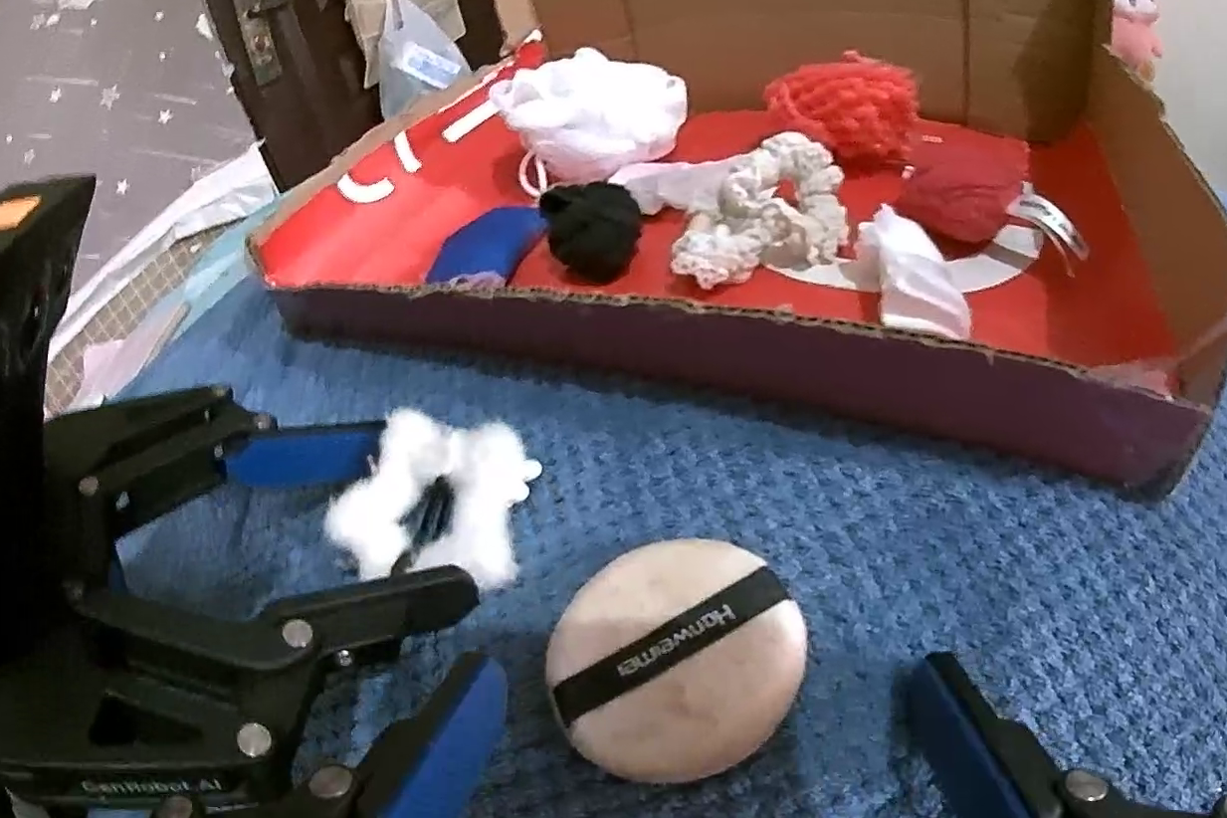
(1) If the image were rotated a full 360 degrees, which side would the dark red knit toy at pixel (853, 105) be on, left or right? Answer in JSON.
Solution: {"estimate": "right"}
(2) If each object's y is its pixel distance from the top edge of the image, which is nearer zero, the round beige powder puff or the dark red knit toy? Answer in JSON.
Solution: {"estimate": "the dark red knit toy"}
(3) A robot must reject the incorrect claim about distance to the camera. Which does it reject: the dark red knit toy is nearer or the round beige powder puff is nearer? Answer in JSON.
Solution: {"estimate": "the dark red knit toy is nearer"}
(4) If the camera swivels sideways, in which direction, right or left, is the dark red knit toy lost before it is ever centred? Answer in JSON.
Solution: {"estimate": "left"}
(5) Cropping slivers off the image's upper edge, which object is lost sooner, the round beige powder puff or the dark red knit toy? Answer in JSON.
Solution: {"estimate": "the dark red knit toy"}
